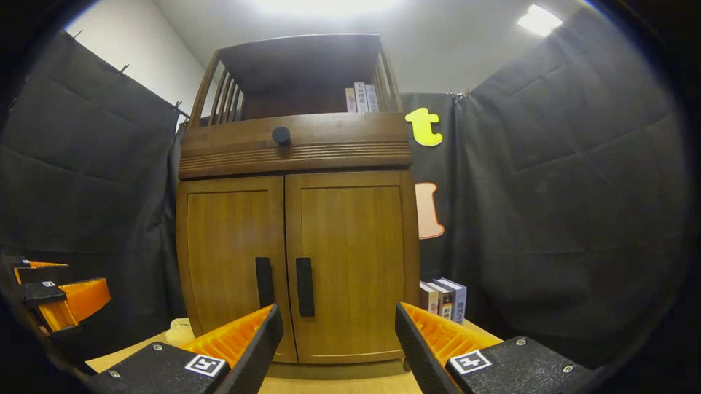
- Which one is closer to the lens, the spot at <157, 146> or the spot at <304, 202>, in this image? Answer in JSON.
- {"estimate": "spot at <304, 202>"}
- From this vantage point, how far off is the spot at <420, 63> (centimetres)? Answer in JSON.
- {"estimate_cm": 150.0}
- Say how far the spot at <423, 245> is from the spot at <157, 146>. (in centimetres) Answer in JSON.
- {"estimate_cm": 166.1}
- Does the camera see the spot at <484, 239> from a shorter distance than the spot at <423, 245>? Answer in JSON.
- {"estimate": true}
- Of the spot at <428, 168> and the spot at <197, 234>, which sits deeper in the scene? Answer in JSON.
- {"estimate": "spot at <428, 168>"}
